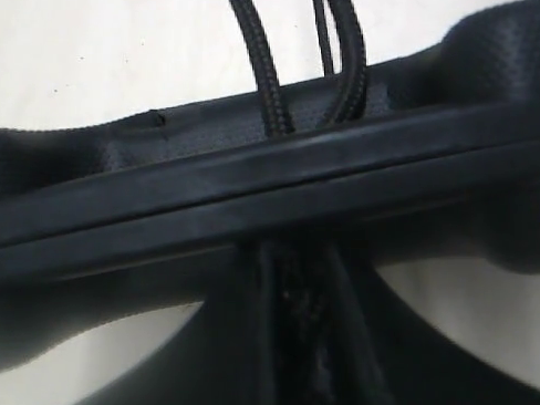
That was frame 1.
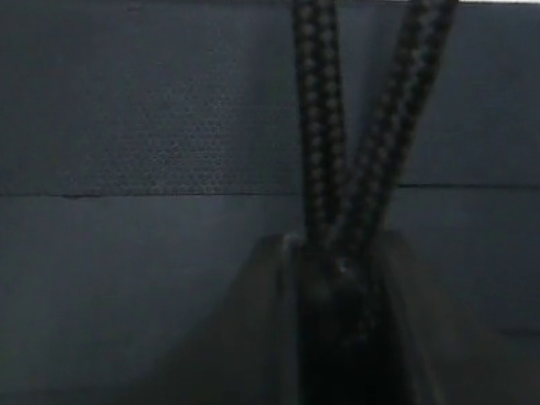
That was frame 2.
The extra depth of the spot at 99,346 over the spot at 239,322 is 2.3 in.
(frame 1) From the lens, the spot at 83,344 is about 13.2 in away.
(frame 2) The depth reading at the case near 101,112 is 6.2 in.
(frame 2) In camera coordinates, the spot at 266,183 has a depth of 6.2 in.
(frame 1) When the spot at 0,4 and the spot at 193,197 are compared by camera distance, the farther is the spot at 0,4.
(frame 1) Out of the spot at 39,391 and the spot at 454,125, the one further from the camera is the spot at 39,391.
